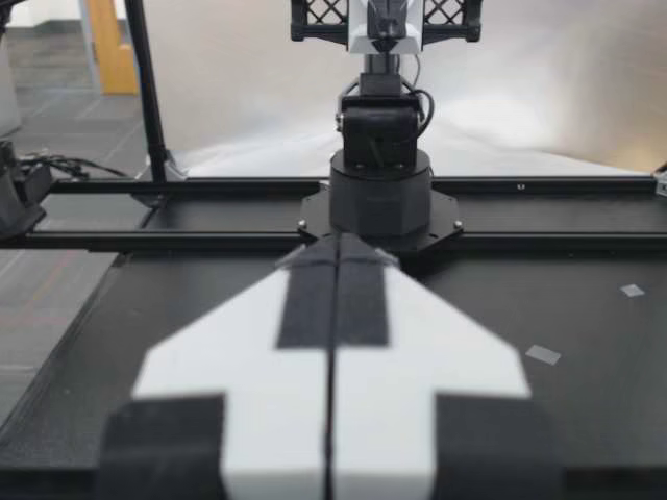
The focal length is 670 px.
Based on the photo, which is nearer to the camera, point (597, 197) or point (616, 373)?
point (616, 373)

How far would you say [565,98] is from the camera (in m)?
1.010

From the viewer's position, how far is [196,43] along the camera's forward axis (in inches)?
38.26

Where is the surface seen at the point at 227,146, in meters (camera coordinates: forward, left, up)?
(1.044, 0.161, 0.178)

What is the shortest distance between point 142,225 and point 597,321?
604mm

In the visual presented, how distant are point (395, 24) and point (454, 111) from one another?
0.459 metres

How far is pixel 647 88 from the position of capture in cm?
98.8

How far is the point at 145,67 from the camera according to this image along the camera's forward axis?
0.934 m

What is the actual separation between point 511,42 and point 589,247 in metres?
0.356

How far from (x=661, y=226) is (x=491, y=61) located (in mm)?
345

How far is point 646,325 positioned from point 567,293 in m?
0.089

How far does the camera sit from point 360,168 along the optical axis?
769mm

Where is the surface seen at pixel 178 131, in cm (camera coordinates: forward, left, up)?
(103.3, 23.6, 19.9)

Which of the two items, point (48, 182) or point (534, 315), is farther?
point (48, 182)

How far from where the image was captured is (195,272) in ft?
2.622

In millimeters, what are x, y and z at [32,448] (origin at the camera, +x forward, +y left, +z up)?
(542, 244, -155)

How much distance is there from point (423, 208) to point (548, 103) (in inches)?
14.53

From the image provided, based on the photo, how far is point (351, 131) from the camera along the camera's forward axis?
731 millimetres

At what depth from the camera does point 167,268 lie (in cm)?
81.0

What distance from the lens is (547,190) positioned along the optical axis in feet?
3.169

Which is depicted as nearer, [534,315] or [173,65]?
[534,315]
